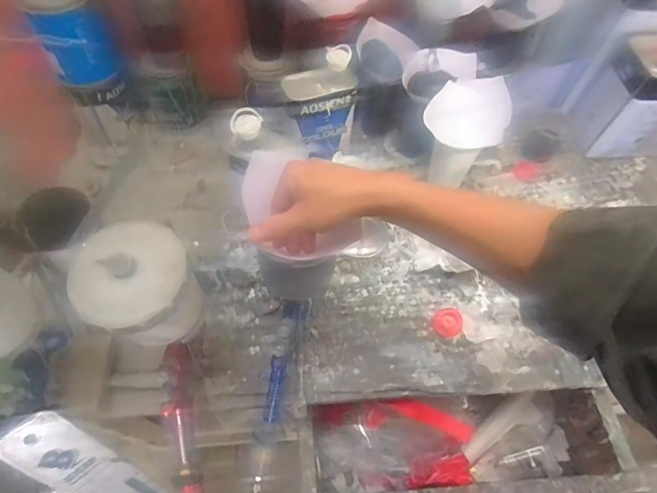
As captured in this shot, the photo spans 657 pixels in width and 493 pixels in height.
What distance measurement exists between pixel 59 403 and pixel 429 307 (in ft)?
1.74

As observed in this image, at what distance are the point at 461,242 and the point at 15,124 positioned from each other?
1006 millimetres

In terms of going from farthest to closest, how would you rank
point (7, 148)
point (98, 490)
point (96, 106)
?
1. point (7, 148)
2. point (96, 106)
3. point (98, 490)

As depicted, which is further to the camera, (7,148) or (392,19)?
(7,148)

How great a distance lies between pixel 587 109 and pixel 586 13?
0.16 metres

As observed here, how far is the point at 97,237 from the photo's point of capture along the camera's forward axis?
374 mm

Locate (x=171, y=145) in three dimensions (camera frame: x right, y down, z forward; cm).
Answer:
(-30.4, -19.4, 82.0)

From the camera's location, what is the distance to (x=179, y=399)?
19.74 inches

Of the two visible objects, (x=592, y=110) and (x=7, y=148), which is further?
(x=7, y=148)

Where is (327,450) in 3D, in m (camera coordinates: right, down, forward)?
(-0.004, 0.361, 0.762)

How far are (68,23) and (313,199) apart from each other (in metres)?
0.55

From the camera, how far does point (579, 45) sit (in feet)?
2.59

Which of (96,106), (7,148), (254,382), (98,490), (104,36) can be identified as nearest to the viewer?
(98,490)

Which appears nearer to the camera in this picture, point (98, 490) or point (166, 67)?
point (98, 490)

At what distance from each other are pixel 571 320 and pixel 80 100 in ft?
2.62

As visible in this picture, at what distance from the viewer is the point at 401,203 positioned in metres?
0.35

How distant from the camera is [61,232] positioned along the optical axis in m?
0.60

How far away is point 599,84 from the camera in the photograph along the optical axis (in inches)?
31.24

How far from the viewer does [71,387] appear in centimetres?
55.8

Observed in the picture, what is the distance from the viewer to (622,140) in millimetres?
822

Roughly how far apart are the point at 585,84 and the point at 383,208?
670 mm

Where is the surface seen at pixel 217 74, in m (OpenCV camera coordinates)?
(-0.208, -0.318, 0.794)

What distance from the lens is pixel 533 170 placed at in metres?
0.83
